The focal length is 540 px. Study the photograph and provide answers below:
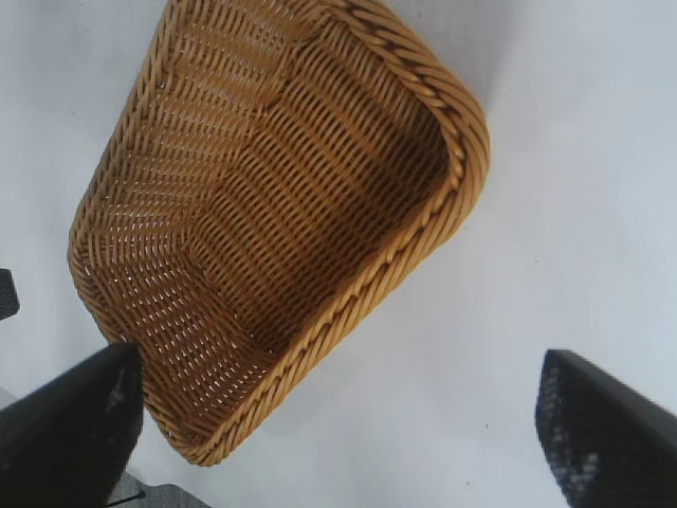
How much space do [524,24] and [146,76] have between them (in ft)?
0.663

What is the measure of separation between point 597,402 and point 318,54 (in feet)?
0.927

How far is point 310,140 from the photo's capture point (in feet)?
1.137

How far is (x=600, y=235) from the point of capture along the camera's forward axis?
26.8cm

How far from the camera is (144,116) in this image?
31.4 cm

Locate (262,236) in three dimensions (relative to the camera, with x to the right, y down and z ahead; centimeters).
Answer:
(-5.5, -0.4, 37.7)

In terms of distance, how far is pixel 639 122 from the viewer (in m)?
0.253

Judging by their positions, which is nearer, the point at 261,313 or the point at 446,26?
the point at 446,26

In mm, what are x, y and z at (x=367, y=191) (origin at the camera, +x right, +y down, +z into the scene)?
(15, -31, 328)

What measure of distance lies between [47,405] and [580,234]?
0.820ft

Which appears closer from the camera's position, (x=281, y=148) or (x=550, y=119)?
(x=550, y=119)

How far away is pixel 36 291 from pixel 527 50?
1.754ft

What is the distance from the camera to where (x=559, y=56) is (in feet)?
0.878

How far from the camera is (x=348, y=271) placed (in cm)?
34.2

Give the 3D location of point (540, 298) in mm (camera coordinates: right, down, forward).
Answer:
(104, 30, 287)

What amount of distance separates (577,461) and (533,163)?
0.201m

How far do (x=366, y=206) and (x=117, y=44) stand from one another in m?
0.269

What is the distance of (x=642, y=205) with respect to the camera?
10.10 inches

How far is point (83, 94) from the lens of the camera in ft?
1.588

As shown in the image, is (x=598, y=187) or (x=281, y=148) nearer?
(x=598, y=187)

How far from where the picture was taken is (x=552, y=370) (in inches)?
4.51
